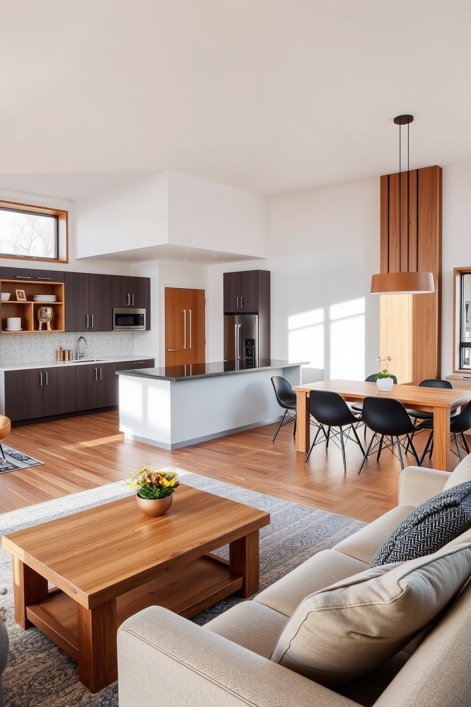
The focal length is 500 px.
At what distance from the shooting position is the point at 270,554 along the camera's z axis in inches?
117

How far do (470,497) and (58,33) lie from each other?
375 cm

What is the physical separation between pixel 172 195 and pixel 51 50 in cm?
297

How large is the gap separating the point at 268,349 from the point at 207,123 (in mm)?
4127

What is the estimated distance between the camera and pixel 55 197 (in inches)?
305

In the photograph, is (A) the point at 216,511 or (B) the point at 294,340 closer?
(A) the point at 216,511

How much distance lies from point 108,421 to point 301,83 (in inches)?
196

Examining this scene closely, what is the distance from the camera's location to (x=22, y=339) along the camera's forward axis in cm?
736

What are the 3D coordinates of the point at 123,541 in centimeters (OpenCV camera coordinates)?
(-50, 84, 221)

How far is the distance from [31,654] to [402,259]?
6071 mm

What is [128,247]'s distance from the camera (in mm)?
7016

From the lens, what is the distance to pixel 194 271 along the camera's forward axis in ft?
29.6

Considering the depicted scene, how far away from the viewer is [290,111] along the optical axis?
185 inches

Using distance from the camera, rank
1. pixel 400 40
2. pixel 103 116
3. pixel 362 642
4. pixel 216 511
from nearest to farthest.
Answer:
pixel 362 642, pixel 216 511, pixel 400 40, pixel 103 116

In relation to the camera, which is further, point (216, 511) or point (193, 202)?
point (193, 202)

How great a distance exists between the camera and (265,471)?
468cm

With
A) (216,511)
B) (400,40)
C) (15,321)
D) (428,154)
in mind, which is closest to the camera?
(216,511)

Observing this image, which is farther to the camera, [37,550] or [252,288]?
[252,288]

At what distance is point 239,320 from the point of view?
8453mm

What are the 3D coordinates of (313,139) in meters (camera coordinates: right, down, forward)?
(0.86, -2.36, 5.48)

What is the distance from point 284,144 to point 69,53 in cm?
265

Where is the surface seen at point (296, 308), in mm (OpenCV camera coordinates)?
(983, -730, 7992)

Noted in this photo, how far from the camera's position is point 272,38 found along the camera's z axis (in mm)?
3463
